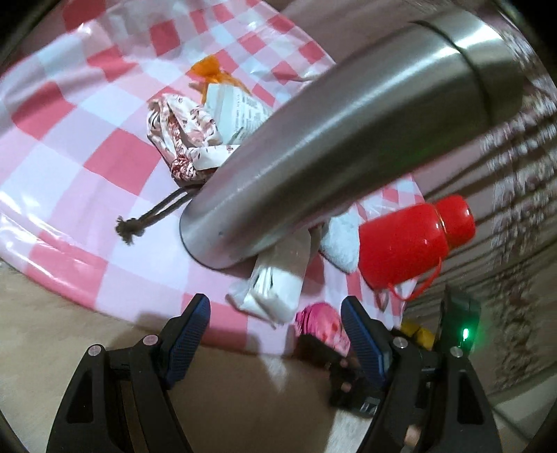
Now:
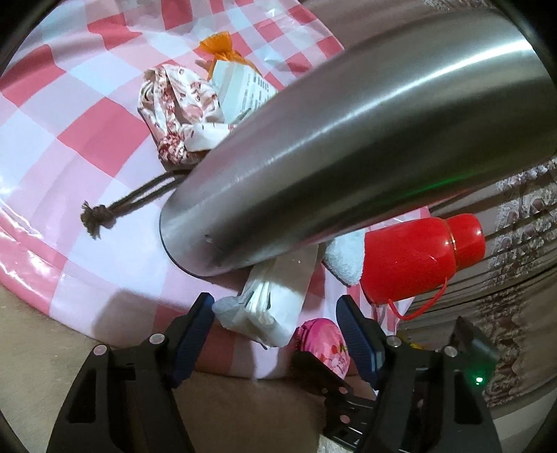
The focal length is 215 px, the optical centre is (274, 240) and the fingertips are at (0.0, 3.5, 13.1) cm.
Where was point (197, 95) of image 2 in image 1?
[196, 120]
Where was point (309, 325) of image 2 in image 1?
[310, 308]
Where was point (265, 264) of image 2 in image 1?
[267, 253]
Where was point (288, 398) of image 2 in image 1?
[296, 372]
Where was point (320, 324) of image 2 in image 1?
[320, 307]
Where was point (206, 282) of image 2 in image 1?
[220, 273]
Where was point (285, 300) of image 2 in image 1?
[286, 281]
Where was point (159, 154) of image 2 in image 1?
[172, 173]
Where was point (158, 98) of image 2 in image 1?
[165, 126]
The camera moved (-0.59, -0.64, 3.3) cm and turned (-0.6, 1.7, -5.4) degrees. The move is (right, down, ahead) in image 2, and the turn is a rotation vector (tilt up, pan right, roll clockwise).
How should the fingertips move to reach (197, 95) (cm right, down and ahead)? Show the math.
Match in image 1: (196, 120)
Lens distortion: too large to triangulate
Depth: about 12.6 cm
Right of the camera: about -5.8 cm
Down from the camera: about -10.9 cm
Offset = (right, down, depth) - fingertips = (-5.8, -10.9, 12.6) - (0.0, 3.5, 13.1) = (-5.8, -14.4, -0.5) cm
Would the fingertips close on that exact spot? no
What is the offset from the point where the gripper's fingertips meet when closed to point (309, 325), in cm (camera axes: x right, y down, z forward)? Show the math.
Match in image 1: (310, 308)
Lens distortion: too large to triangulate
Depth: about 18.2 cm
Right of the camera: about 3.2 cm
Down from the camera: about 7.8 cm
Offset = (right, down, depth) - fingertips = (3.2, 7.8, 18.2) - (0.0, 3.5, 13.1) = (3.2, 4.3, 5.1) cm
Would the fingertips close on that exact spot? no
